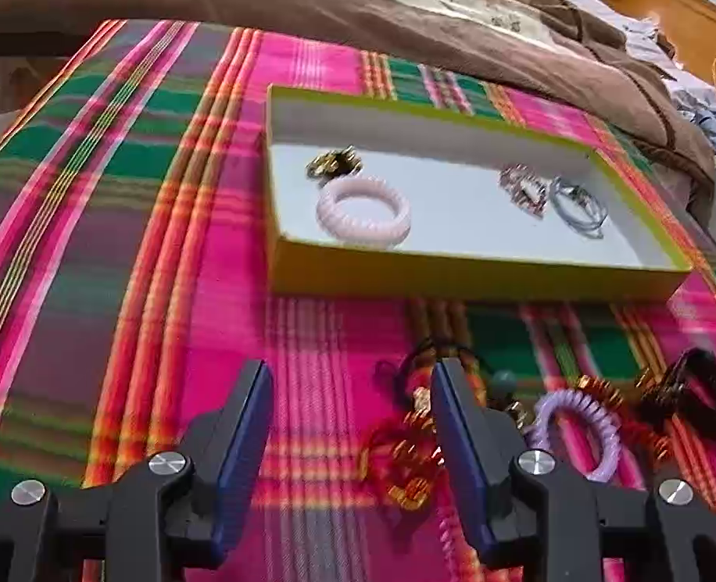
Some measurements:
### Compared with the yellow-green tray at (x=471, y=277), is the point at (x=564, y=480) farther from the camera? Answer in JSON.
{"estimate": false}

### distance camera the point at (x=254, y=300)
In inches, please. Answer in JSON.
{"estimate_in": 8.3}

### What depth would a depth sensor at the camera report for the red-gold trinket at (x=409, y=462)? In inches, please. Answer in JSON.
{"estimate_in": 6.5}

